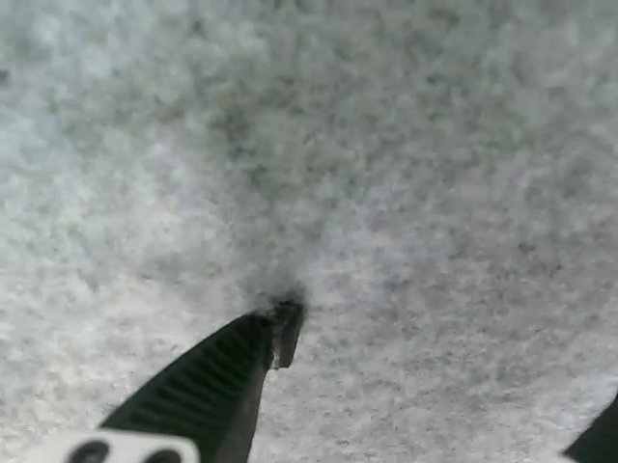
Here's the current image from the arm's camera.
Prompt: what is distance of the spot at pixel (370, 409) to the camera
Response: 16.2 cm

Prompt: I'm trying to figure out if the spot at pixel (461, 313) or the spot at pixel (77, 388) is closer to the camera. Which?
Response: the spot at pixel (461, 313)

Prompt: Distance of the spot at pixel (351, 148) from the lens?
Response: 9.7 cm

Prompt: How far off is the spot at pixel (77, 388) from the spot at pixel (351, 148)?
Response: 13.8 cm

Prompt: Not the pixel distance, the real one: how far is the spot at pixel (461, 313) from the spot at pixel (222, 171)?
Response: 8.0 cm

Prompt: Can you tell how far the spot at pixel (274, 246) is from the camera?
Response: 11.7 cm

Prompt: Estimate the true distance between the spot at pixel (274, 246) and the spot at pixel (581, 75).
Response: 7.8 cm

